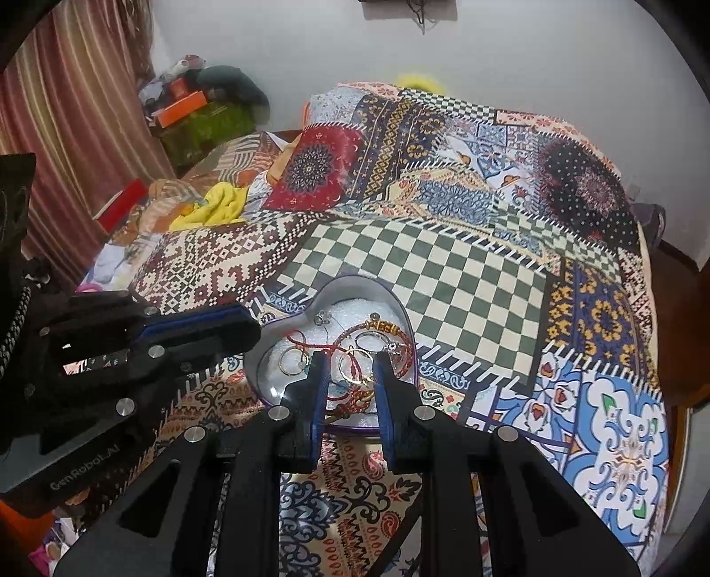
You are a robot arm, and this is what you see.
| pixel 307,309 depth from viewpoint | 167 millimetres. |
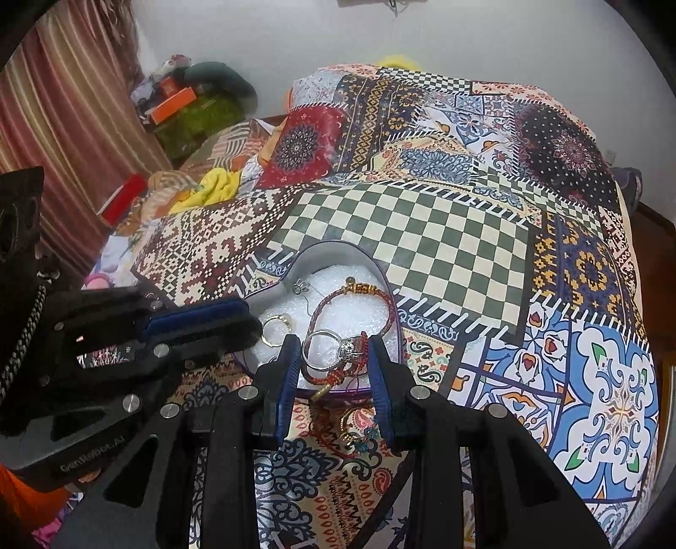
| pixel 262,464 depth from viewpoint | 117 millimetres. |
